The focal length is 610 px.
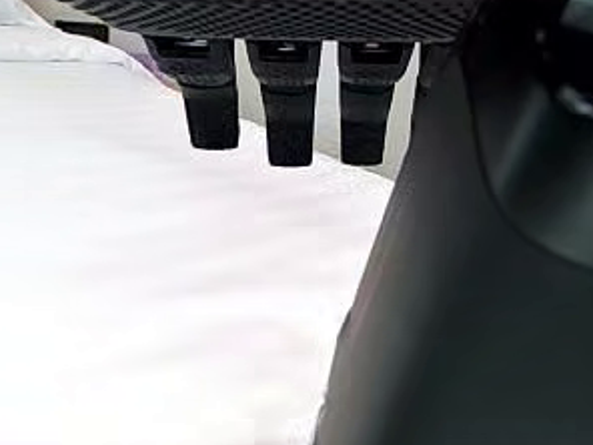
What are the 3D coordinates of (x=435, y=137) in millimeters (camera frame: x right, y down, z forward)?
(17, -10, 71)

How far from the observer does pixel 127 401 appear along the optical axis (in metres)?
0.36

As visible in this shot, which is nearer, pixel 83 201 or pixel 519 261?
pixel 519 261

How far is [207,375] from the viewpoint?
14.94 inches

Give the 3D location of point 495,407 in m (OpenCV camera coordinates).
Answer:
(0.023, 0.021, 0.072)

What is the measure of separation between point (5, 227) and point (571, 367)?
520 mm

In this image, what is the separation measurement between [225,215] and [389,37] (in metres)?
0.48

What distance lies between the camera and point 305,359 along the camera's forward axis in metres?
0.40

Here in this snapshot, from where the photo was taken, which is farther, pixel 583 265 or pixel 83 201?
pixel 83 201

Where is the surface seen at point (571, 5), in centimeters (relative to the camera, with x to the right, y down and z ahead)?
(2.9, -2.3, 5.9)

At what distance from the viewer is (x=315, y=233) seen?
22.41 inches

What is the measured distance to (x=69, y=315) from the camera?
41.9cm

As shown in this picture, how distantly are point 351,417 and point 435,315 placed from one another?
0.03 m

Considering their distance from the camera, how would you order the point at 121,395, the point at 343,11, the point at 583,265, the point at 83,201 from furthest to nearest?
the point at 83,201, the point at 121,395, the point at 343,11, the point at 583,265

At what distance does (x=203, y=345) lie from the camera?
0.41 m

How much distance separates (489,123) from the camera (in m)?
0.06

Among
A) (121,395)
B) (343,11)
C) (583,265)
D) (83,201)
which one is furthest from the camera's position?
(83,201)

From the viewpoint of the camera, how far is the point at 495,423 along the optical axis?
0.239 ft

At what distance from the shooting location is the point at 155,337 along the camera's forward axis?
40.7cm

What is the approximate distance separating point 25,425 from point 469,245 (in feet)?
1.07

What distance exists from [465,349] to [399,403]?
0.044 feet

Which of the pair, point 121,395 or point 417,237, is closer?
point 417,237

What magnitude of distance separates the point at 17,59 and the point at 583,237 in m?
1.11
